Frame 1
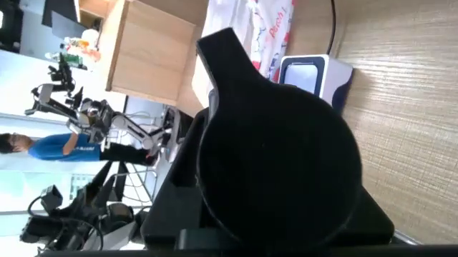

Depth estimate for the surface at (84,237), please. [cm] Somewhere near 50.5 cm.
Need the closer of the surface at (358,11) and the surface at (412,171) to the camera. The surface at (412,171) is closest.
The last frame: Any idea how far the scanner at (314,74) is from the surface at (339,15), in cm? Roughly 14.2 cm in a straight line.
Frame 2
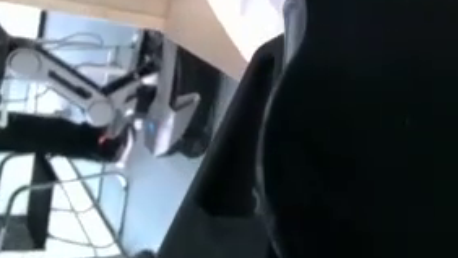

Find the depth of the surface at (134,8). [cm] Maybe 85.3 cm.
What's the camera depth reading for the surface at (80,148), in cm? The depth is 309.7 cm.
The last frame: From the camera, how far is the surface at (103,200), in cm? Around 333.4 cm.
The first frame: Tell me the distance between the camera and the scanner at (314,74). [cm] Looks like 33.4 cm.
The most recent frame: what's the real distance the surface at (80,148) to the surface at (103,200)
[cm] Approximately 39.7 cm.
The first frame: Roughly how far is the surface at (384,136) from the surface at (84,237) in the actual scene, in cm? My estimate is 60.1 cm.
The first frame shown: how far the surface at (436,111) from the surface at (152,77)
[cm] Somewhere around 83.0 cm.
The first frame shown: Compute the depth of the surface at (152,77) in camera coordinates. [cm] The surface at (152,77) sits about 88.8 cm away.
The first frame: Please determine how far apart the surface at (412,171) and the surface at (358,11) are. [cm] roughly 25.2 cm
